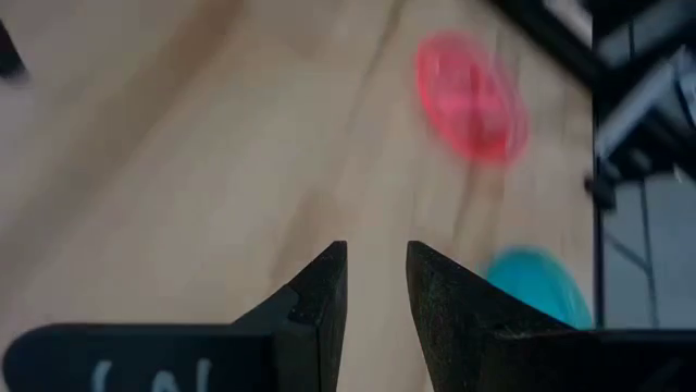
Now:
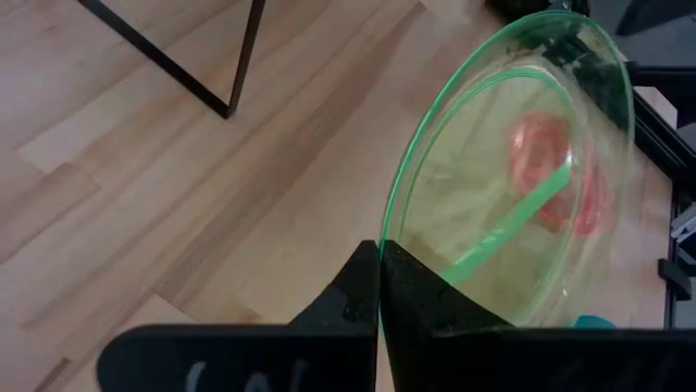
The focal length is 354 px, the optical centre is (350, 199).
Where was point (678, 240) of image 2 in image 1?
[600, 157]
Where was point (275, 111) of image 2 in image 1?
[92, 61]
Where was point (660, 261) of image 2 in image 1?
[586, 178]
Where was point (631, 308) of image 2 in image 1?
[561, 230]
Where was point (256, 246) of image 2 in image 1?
[81, 241]
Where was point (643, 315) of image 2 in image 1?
[573, 234]
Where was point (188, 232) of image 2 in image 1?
out of view
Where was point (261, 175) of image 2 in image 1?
[79, 148]
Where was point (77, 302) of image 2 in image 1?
out of view
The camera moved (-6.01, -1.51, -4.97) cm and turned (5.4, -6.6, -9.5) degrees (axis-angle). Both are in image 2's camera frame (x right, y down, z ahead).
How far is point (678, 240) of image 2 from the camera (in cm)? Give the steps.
In image 1: (600, 157)
Lens distortion: small
With the camera's turn undone = (600, 157) rotated by (-5.4, 6.6, 9.5) degrees = (667, 237)
Disparity in x = 667 − 678 = -11 px
Pixels from centre = 667 − 350 = 317 px
Depth = (focal length × move right − pixels from centre × move ahead) / disparity = (354 × (-6.01) − 317 × (-4.97)) / (-11) = (-2127.54 − (-1575.49)) / (-11) = -552.05 / (-11) = 50.2 cm
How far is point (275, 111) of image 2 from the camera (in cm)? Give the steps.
In image 1: (92, 61)
Lens distortion: small
With the camera's turn undone = (92, 61) rotated by (-5.4, 6.6, 9.5) degrees = (177, 73)
Disparity in x = 177 − 275 = -98 px
Pixels from centre = 177 − 350 = -173 px
Depth = (focal length × move right − pixels from centre × move ahead) / disparity = (354 × (-6.01) − (-173) × (-4.97)) / (-98) = (-2127.54 − 859.81) / (-98) = -2987.35 / (-98) = 30.5 cm
